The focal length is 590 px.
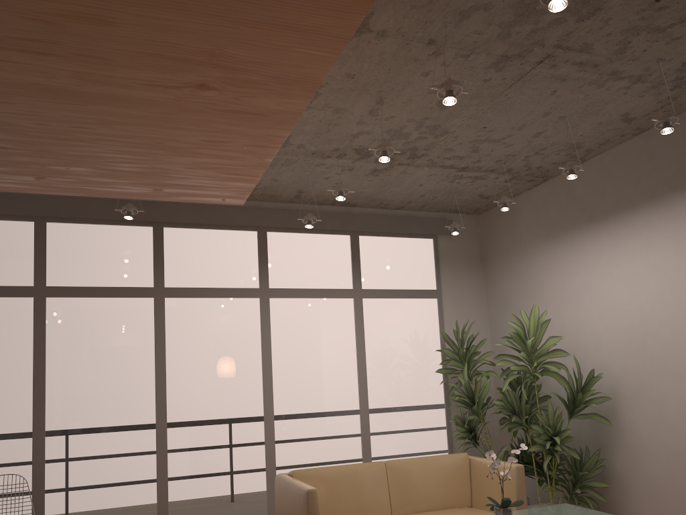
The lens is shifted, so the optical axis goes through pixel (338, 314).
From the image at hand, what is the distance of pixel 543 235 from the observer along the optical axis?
235 inches

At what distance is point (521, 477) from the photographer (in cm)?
458

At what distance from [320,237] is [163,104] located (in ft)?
13.0

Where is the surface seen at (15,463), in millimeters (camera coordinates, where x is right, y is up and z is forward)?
(-2751, -1265, 5035)

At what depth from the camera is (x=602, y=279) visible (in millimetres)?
5250

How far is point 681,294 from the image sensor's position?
4513mm

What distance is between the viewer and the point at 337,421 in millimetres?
6078

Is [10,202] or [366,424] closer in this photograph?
[10,202]

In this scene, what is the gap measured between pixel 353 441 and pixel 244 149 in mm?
3941

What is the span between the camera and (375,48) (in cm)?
341

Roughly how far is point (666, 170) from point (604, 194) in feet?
2.09

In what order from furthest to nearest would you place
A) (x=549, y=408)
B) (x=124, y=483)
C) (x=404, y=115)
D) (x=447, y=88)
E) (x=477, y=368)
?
1. (x=477, y=368)
2. (x=124, y=483)
3. (x=549, y=408)
4. (x=404, y=115)
5. (x=447, y=88)

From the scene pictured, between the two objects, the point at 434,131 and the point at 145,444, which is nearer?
the point at 434,131

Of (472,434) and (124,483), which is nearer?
(124,483)

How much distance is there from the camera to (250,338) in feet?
19.3

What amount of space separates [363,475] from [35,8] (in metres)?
3.92

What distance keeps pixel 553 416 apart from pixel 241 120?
146 inches

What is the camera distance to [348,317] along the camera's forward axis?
6265 millimetres

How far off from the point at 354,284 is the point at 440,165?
63.2 inches

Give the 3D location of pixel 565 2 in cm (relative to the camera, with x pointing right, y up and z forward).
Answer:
(89, 123, 232)

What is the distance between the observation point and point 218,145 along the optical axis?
2751 millimetres

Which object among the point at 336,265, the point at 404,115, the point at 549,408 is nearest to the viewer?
the point at 404,115

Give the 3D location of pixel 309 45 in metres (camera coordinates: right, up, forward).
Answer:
(-0.10, 0.90, 1.98)
